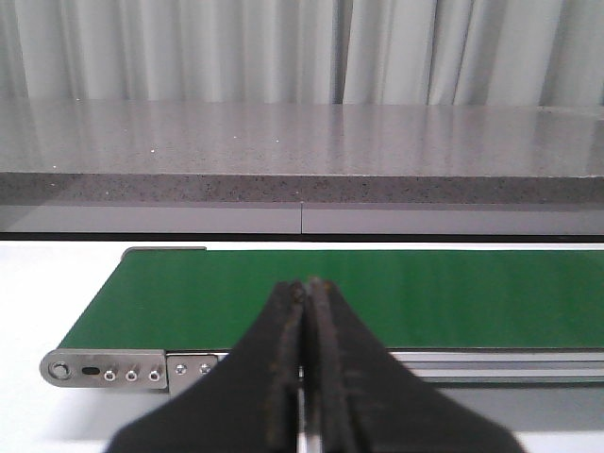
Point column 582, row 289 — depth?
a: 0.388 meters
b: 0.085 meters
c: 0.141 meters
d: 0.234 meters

a

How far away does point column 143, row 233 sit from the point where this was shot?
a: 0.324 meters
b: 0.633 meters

b

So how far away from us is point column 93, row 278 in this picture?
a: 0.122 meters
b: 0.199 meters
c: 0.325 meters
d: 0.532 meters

d

